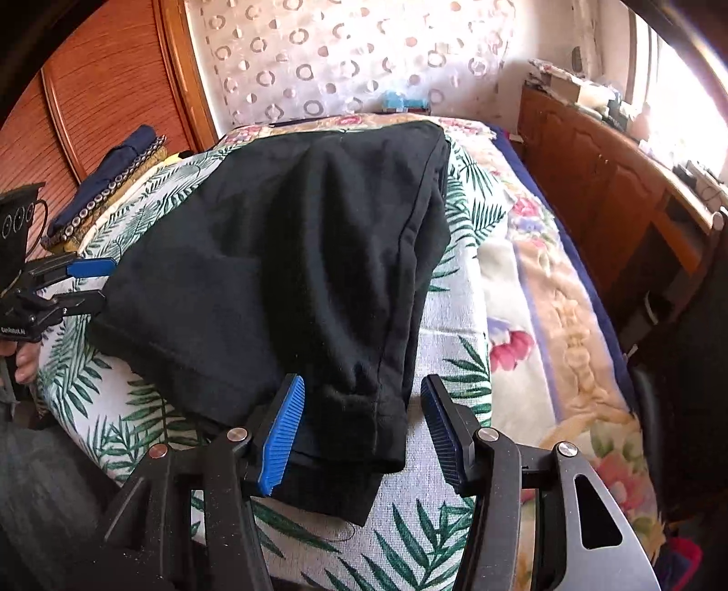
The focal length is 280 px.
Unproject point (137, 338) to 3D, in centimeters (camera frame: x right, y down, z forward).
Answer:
(-12.7, 1.6, 12.9)

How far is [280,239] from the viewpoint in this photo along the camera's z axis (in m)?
0.165

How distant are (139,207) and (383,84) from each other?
6.181ft

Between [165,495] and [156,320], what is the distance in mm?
116

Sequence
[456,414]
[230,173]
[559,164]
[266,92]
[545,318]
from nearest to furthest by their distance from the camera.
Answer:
[456,414]
[230,173]
[545,318]
[559,164]
[266,92]

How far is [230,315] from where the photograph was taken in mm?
145

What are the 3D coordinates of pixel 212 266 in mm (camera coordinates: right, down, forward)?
(-92, -27, 163)

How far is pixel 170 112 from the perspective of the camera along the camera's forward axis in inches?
36.97

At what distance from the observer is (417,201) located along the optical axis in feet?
0.529

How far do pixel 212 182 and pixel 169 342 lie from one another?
0.173m

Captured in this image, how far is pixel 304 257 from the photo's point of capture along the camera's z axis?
148 mm

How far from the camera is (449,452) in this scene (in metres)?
0.076

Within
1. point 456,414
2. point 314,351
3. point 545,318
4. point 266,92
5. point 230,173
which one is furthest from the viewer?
point 266,92

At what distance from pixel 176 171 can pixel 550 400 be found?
0.738 meters

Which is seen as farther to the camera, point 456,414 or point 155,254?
point 155,254

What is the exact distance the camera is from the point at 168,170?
1.372ft

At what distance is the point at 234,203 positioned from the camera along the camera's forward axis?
200 millimetres

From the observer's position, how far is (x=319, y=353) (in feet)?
0.413

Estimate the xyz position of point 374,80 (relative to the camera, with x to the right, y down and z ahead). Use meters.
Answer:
(0.112, -1.581, 1.498)

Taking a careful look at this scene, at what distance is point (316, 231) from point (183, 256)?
9.7 cm

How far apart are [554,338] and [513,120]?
1888 millimetres

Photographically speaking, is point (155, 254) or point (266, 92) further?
point (266, 92)

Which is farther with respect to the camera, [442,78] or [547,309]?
[442,78]
